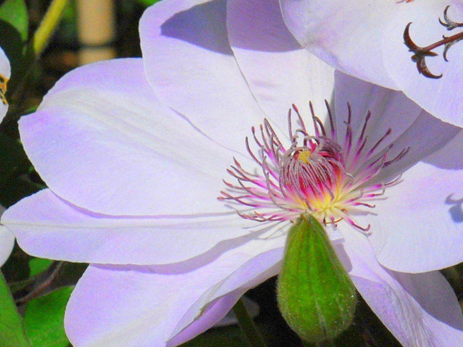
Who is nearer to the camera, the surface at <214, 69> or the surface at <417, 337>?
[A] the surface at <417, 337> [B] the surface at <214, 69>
A
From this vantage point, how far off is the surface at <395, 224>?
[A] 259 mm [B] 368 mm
B
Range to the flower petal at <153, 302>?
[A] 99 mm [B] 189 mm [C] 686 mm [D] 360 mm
D
